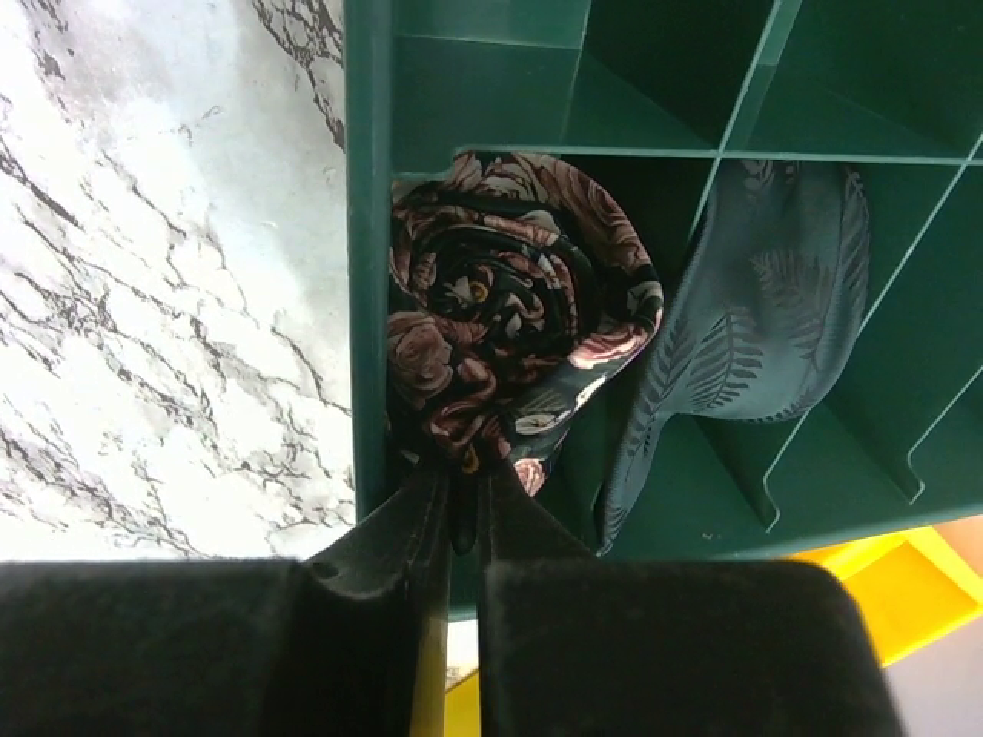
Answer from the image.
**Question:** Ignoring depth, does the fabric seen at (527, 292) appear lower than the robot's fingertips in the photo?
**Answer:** No.

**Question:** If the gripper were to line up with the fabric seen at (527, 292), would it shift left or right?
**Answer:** Right.

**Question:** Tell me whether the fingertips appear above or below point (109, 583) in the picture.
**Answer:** Above.

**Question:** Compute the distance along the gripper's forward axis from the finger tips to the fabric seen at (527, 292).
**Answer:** 16 mm.

